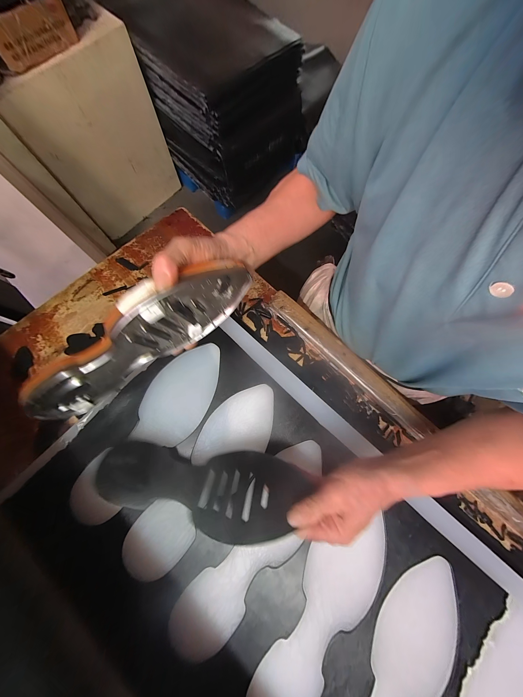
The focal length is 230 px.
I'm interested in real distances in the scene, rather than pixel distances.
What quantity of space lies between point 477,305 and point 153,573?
46.3cm

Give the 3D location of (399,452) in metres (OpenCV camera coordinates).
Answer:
(0.176, 0.133, 0.294)

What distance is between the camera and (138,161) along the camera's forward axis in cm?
128.1

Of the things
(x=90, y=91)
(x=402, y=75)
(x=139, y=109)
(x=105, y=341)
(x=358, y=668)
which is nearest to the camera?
(x=402, y=75)

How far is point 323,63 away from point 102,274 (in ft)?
6.739

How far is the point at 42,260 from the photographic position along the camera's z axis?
1067 millimetres

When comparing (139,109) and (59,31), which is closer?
(59,31)

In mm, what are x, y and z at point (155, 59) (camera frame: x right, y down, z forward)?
(-439, -1195, 952)

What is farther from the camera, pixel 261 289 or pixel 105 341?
pixel 261 289

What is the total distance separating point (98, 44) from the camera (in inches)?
34.00

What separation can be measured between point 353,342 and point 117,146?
1562 mm

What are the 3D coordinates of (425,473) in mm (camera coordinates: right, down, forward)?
(186, 142, 262)

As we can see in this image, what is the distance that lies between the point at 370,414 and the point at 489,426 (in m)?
0.146

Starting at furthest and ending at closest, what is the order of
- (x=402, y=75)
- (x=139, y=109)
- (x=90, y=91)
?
(x=139, y=109) > (x=90, y=91) > (x=402, y=75)

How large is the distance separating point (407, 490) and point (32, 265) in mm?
1533

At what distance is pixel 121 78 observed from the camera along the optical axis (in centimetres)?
98.4

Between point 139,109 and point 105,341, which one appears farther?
point 139,109

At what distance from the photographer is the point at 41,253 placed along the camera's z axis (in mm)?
1056

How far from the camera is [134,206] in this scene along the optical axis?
55.58 inches

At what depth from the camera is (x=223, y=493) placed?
29.2 cm

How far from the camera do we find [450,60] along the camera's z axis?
14.3cm

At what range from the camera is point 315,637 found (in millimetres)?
286

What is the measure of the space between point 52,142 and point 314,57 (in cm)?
164.9
